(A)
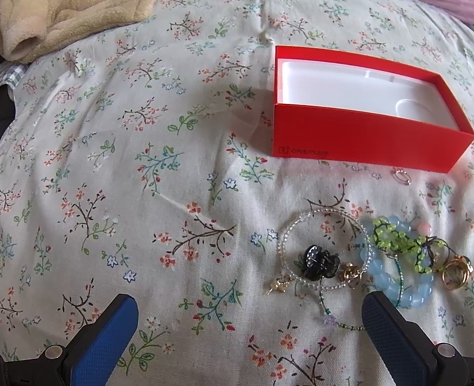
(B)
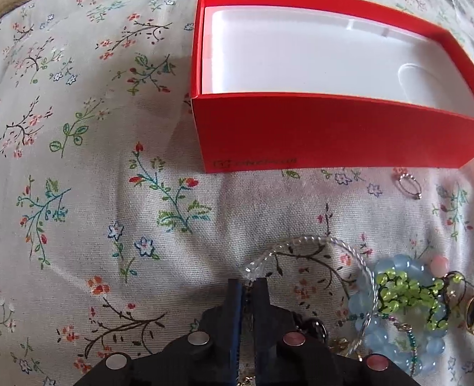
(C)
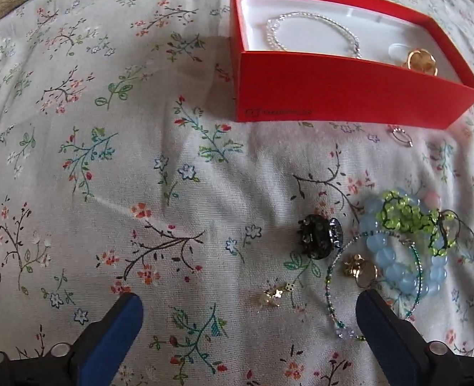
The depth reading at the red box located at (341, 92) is 13.7 centimeters.
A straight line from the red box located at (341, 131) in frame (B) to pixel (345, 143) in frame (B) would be 1.1 centimeters long.
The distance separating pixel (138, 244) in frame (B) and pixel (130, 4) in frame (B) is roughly 22.8 centimeters.
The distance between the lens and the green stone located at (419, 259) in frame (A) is 15.8 centimeters.
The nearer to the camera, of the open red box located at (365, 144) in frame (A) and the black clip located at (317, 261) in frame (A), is the black clip.
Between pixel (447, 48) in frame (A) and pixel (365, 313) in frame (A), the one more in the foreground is pixel (365, 313) in frame (A).
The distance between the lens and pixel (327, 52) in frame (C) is 14.4 centimeters.
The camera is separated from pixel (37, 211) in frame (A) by 22.3 centimeters.
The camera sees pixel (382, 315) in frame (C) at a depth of 7.9 centimeters.
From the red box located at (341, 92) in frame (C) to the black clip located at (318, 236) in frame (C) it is 8.4 centimeters.
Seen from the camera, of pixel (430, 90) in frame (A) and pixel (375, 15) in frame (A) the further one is pixel (375, 15) in frame (A).
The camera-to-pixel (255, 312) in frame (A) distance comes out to 15.6 centimeters.
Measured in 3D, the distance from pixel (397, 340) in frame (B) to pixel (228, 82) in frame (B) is 15.0 centimeters.
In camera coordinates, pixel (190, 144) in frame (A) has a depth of 22.9 centimeters.
